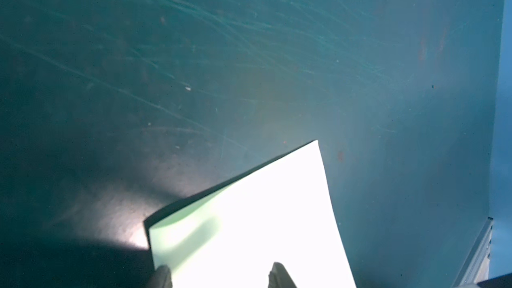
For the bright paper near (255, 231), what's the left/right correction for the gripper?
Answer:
Right 1.7 cm.
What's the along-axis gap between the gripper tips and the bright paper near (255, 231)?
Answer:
2.4 cm.
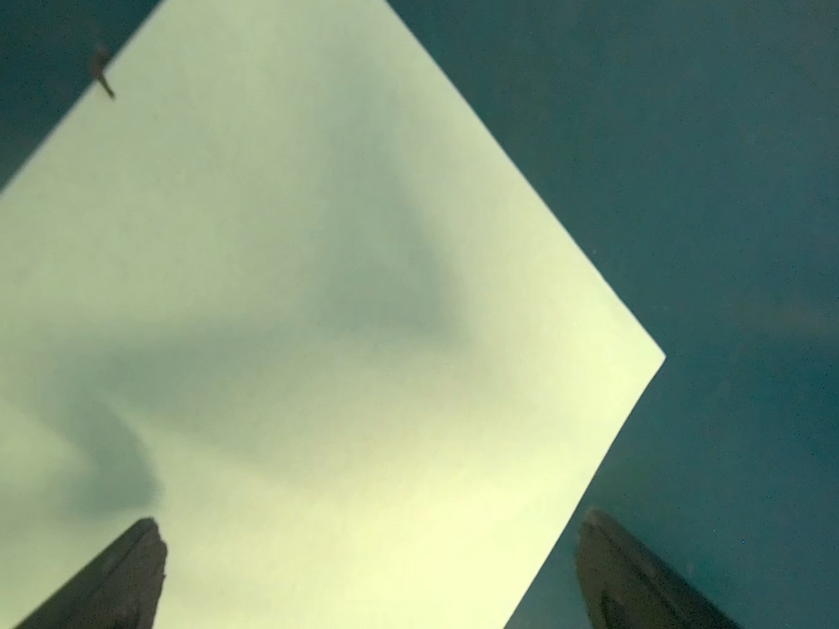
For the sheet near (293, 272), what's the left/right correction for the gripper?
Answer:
Left 1.8 cm.
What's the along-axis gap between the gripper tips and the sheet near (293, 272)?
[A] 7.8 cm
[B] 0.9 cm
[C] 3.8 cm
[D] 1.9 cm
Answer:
[C]
